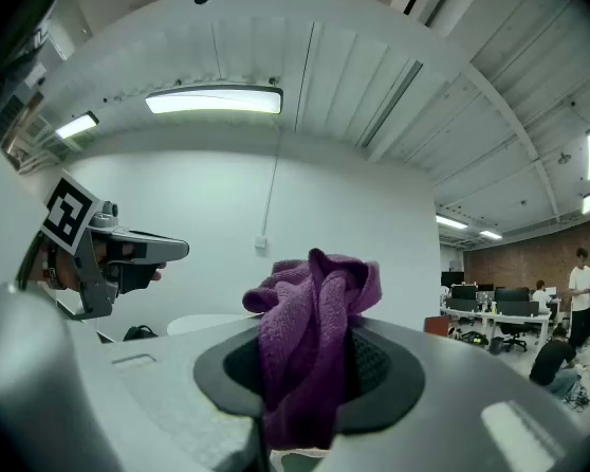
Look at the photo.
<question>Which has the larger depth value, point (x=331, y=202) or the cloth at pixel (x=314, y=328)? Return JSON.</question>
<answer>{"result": "point (x=331, y=202)"}</answer>
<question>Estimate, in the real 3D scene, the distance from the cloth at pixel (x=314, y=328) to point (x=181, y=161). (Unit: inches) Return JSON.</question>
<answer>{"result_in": 70.1}</answer>
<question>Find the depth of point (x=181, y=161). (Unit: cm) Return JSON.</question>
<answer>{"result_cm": 126.8}</answer>
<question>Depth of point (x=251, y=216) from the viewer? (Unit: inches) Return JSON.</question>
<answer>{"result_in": 49.0}</answer>
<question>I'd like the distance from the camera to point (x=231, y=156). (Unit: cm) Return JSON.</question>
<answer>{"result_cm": 133.5}</answer>
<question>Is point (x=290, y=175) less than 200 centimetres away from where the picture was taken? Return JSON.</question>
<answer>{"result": true}</answer>
